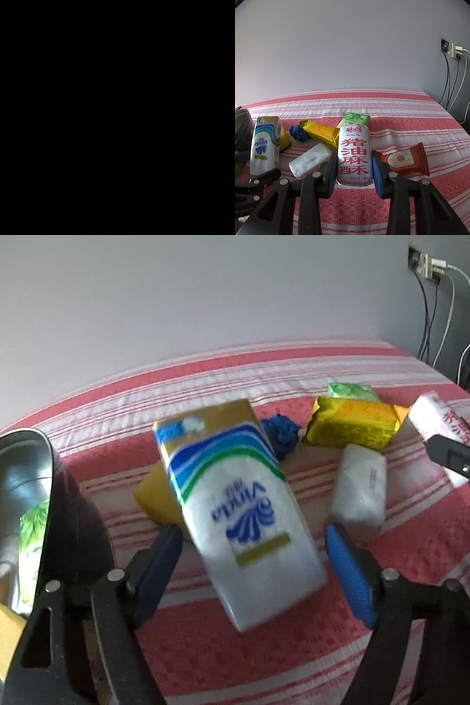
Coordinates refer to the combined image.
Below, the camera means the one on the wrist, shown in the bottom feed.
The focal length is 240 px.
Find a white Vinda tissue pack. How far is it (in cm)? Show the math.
Location: (248, 510)
Edge pixels: (188, 532), (289, 487)
Size in pixels = √((289 − 188)² + (532 − 487)²) = 111 px
Actual size ≈ 4.8 cm
Depth = focal length × actual size / size in pixels = 240 × 4.8 / 111 = 10.4 cm
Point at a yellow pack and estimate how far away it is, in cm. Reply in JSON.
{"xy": [153, 500], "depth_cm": 12.4}
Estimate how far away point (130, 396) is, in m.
0.27
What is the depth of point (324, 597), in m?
0.11
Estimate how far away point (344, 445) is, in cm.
17.7
